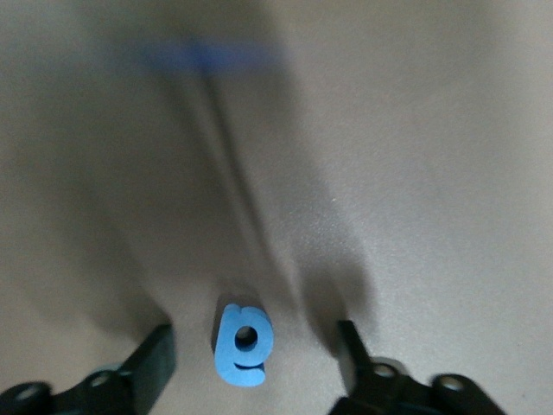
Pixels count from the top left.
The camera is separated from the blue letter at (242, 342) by 14.8 cm.
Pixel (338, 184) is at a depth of 14.8 cm.
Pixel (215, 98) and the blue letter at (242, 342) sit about 10.8 cm from each other.
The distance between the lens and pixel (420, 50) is 14.6 cm.
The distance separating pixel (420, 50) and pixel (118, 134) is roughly 13.6 cm.
